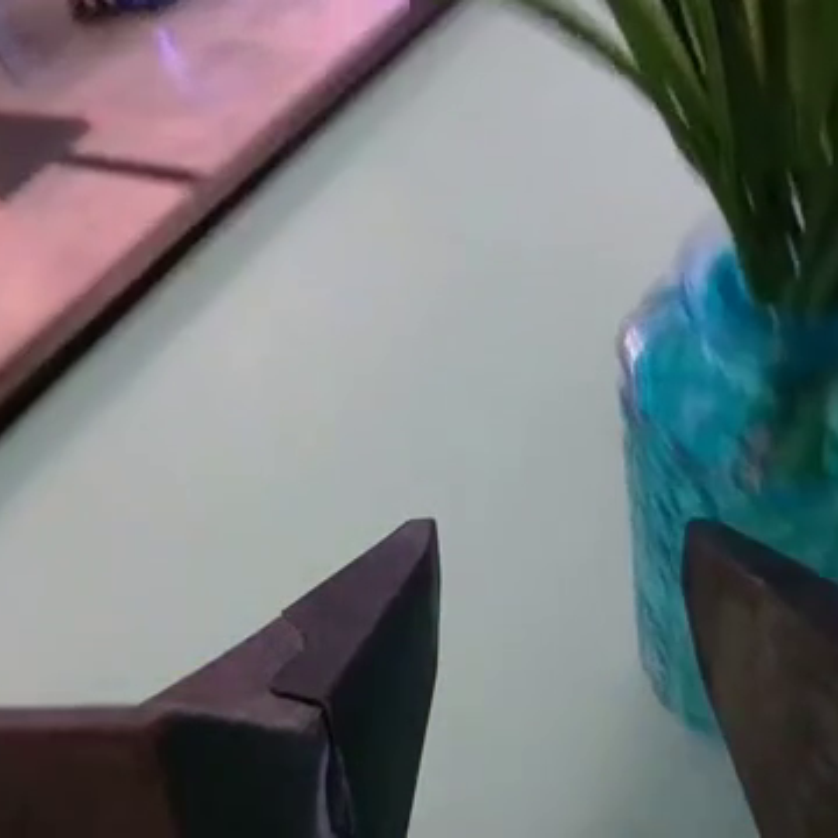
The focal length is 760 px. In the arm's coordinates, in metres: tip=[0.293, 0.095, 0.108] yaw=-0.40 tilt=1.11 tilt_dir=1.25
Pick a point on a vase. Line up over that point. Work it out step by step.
Vase: at (755, 385)
Going straight down, the gripper lands at: (603, 797)
Gap right in the picture ≈ 0.030 m
Gap up in the picture ≈ 0.017 m
Picture right, in the arm's axes = (cos(yaw), sin(yaw)) = (cos(-0.40), sin(-0.40)) = (0.921, -0.389)
Picture up, in the arm's axes = (-sin(yaw), cos(yaw)) = (0.389, 0.921)
Move = gap right × picture right + gap up × picture up = 0.030 × (0.921, -0.389) + 0.017 × (0.389, 0.921) = (0.034, 0.004) m
Goal = tip + move = (0.293, 0.095) + (0.034, 0.004) = (0.327, 0.099) m
Length of the move = √(0.034² + 0.004²) = 0.034 m
Already lined up (within 0.02 m)? 0.034 ≥ 0.02, so no
